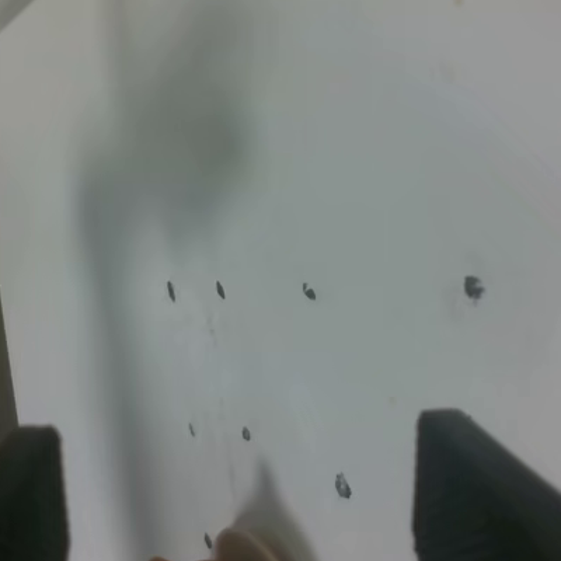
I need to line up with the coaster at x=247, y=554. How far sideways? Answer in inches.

Right: 0.8 in

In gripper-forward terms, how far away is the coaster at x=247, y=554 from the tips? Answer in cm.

Approximately 24.6 cm

